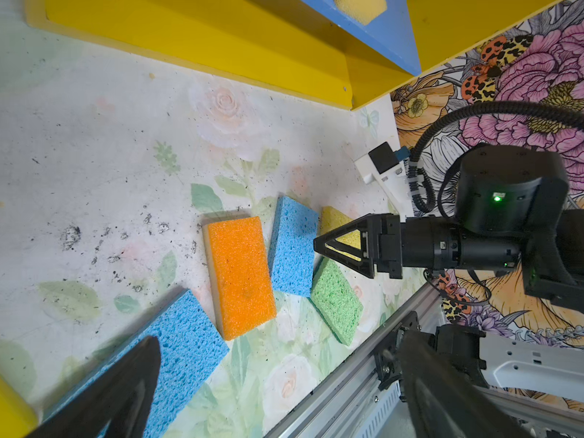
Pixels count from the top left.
lens-to-blue sponge at pixel (291,253) distance (m): 0.34
left or right from the jaws to the blue sponge at pixel (291,253): right
the green sponge at pixel (337,303) camera depth (m): 0.38
the orange rectangular sponge at pixel (235,247) ahead of fingertips along the gripper's pointing direction (m): 0.17
L/R of the orange rectangular sponge at pixel (235,247) w.r.t. gripper: left
side shift to align with the green sponge at pixel (337,303) (m): right by 0.09
